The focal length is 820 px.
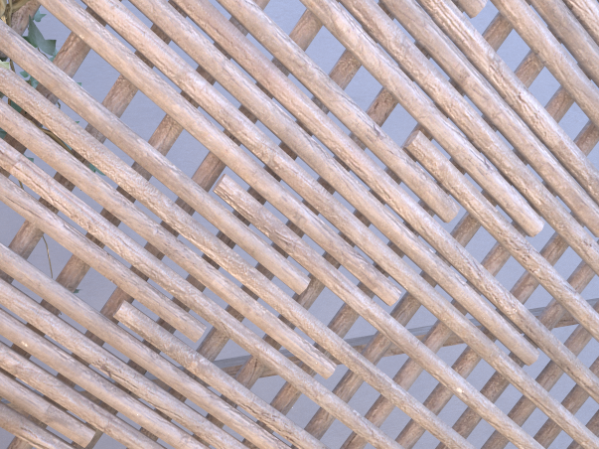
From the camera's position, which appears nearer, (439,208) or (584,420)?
(439,208)

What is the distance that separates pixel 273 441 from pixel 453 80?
2.03 ft

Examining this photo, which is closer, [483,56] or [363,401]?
[483,56]

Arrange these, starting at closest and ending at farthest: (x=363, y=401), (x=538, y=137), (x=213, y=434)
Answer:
(x=213, y=434)
(x=538, y=137)
(x=363, y=401)

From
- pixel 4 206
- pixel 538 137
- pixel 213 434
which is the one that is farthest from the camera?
pixel 4 206

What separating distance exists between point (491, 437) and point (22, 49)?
982 millimetres

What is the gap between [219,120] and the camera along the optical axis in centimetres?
130

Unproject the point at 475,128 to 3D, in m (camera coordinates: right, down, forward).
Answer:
(0.27, -0.14, 1.39)

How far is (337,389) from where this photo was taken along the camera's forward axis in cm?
143

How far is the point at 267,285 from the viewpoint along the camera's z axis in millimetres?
1319

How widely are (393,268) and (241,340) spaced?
27 centimetres

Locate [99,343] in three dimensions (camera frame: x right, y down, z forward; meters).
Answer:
(-0.32, 0.18, 1.32)

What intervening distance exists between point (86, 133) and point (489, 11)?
1.75 metres

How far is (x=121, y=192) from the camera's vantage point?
132 centimetres

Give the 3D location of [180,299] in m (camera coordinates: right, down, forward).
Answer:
(-0.18, 0.11, 1.29)

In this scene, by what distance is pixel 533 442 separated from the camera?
4.78ft

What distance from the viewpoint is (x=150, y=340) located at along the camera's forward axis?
4.20ft

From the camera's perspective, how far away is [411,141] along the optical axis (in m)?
1.37

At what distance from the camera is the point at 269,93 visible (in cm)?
133

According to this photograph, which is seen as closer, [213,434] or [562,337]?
[213,434]

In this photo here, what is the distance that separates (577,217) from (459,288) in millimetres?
246

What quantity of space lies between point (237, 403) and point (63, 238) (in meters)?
0.35

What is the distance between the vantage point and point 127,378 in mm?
1268
